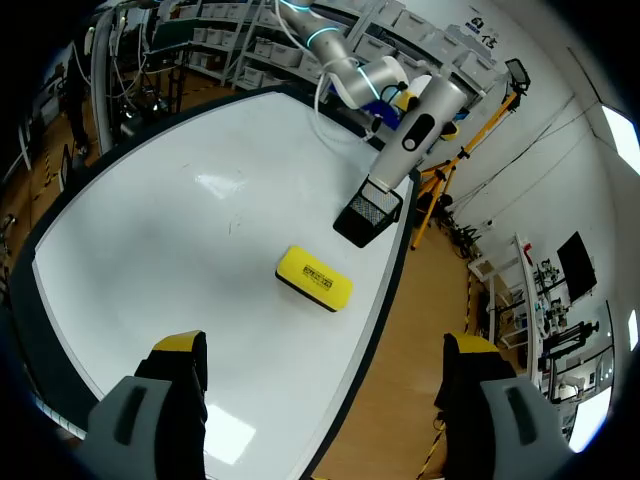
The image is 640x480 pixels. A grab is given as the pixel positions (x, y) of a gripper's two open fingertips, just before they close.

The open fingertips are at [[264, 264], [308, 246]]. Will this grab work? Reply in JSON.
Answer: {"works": false, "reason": "slips"}

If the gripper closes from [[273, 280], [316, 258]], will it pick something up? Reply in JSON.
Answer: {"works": true}

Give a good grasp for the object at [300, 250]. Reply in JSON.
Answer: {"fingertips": [[293, 300], [320, 257]]}

